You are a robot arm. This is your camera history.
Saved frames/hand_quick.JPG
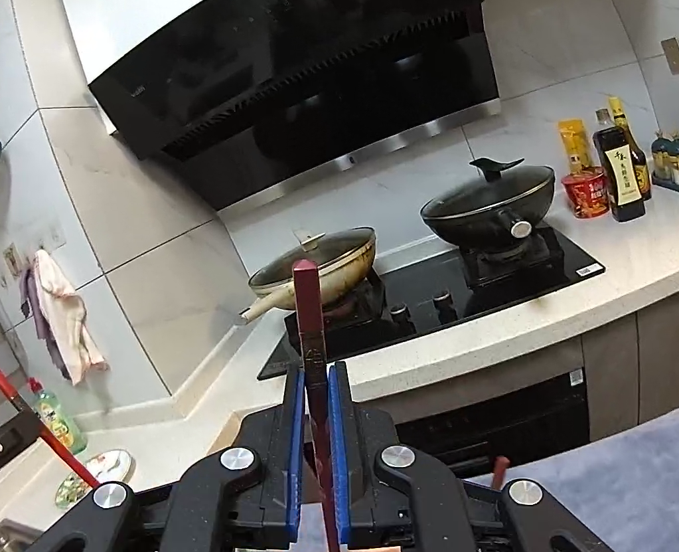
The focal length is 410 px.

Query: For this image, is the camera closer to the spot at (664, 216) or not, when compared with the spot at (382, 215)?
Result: Yes.
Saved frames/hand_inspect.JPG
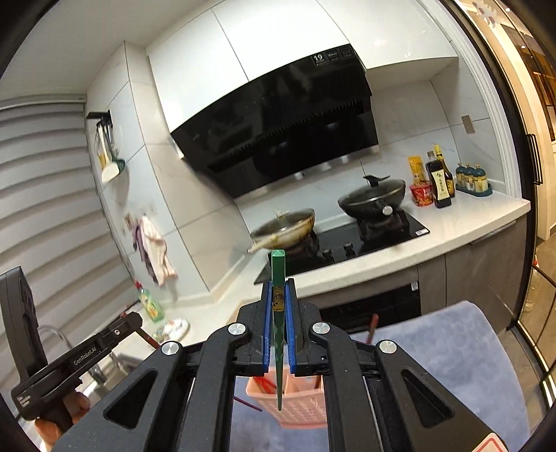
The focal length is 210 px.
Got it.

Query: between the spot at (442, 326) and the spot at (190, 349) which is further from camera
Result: The spot at (442, 326).
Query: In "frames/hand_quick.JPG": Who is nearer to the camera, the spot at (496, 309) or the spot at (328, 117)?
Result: The spot at (496, 309).
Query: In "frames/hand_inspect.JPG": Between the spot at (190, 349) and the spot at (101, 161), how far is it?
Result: About 108.6 centimeters.
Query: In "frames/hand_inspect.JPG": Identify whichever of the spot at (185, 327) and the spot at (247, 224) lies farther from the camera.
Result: The spot at (247, 224).
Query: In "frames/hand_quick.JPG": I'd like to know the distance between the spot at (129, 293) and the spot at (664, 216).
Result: About 123.3 centimeters.
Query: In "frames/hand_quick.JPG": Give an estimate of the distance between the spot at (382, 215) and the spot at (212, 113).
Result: About 57.5 centimeters.
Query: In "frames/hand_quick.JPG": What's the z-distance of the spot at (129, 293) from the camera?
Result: About 80.0 centimeters.
